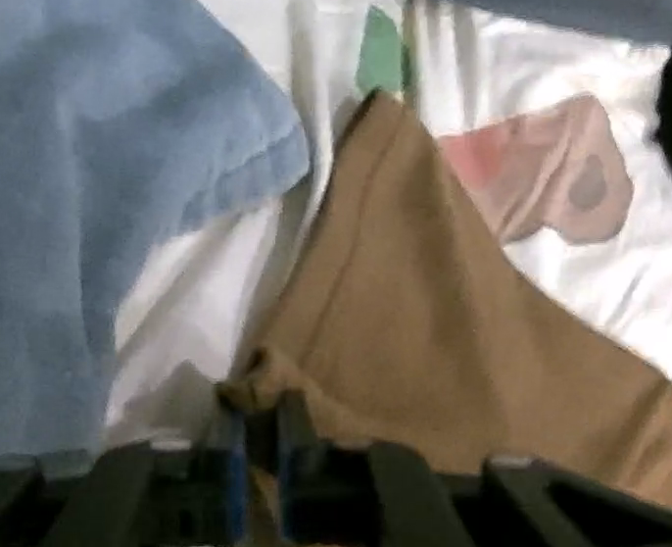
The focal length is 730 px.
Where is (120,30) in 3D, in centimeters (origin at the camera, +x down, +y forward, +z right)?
(-6.9, 19.1, -6.1)

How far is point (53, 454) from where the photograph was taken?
12.5 cm

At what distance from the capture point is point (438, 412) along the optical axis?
0.743 feet

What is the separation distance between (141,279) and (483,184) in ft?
0.622

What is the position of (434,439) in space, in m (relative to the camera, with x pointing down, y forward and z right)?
(0.052, 0.220, 0.031)

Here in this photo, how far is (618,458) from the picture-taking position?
28.9 centimetres

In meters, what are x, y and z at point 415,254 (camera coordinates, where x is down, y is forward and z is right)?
(-0.006, 0.248, 0.028)

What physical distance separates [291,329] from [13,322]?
0.288 feet

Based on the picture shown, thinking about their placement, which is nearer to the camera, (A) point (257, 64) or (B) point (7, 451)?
(B) point (7, 451)

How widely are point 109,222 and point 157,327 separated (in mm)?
34

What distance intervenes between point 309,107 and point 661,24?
24.2 centimetres

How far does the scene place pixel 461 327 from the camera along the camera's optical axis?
0.811 feet

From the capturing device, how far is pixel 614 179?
0.358 m

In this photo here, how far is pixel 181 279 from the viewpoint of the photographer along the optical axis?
189 mm

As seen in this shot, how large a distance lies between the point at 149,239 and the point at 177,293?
0.026 m

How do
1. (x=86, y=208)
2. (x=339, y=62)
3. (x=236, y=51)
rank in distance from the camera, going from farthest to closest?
(x=339, y=62)
(x=236, y=51)
(x=86, y=208)

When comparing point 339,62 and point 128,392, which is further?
point 339,62

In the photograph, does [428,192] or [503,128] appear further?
[503,128]

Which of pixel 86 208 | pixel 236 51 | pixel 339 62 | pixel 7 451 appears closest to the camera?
pixel 7 451

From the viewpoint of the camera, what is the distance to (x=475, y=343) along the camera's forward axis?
248 millimetres

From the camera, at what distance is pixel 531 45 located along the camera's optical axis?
340 mm

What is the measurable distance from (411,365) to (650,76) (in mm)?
291

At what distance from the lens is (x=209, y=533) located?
9.7cm
